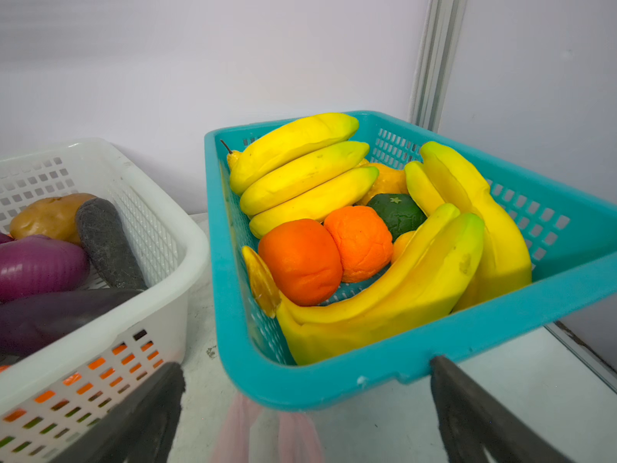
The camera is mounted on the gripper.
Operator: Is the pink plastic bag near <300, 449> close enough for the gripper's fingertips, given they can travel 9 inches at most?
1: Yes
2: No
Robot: 1
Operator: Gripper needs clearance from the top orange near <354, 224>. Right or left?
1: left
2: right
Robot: 1
